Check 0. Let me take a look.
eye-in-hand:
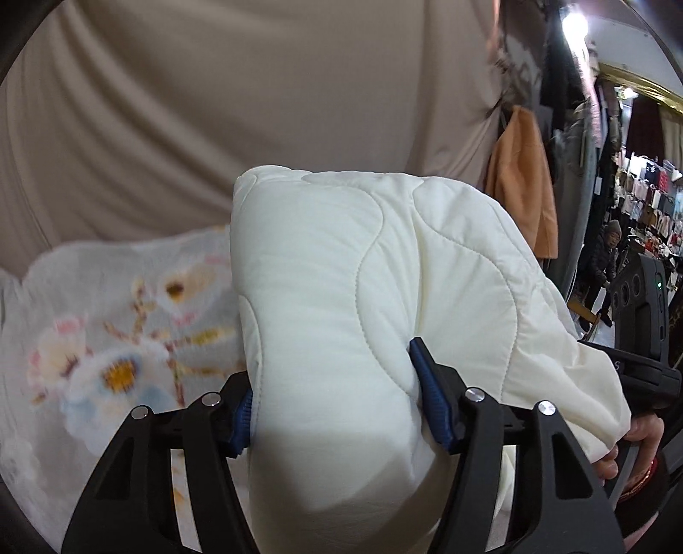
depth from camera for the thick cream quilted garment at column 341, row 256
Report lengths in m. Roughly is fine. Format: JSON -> {"value_m": 0.12}
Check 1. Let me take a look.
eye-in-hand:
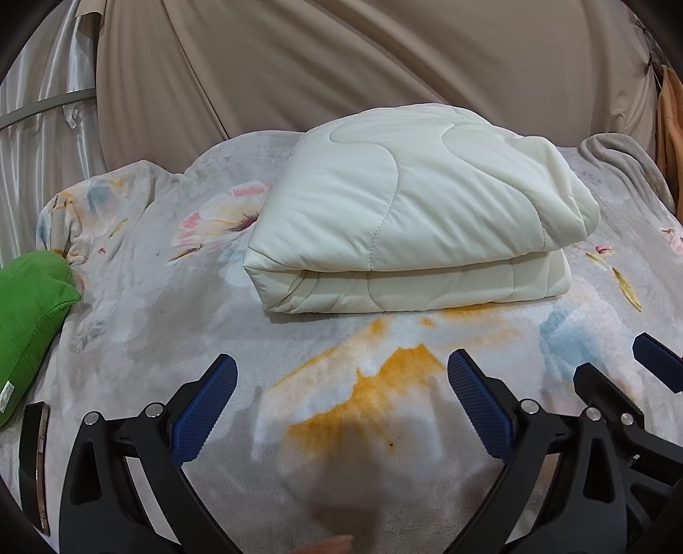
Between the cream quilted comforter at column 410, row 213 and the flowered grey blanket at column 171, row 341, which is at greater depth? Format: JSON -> {"value": "flowered grey blanket"}
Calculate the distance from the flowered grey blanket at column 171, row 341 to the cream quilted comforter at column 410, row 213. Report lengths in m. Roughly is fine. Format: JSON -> {"value_m": 0.20}
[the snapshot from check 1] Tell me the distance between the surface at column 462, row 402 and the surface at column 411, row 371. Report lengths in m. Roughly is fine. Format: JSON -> {"value_m": 0.05}
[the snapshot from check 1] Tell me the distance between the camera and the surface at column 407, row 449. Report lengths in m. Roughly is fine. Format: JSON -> {"value_m": 0.11}
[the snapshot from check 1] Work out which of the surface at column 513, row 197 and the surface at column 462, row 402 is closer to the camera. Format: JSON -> {"value": "surface at column 462, row 402"}
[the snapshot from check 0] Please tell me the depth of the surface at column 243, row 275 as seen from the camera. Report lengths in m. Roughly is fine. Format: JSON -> {"value_m": 0.12}
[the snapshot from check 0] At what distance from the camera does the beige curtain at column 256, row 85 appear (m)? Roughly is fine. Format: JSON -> {"value_m": 0.37}
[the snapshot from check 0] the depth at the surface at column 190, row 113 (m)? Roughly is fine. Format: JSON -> {"value_m": 0.35}
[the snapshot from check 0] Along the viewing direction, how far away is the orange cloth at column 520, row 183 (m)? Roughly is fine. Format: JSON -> {"value_m": 0.60}
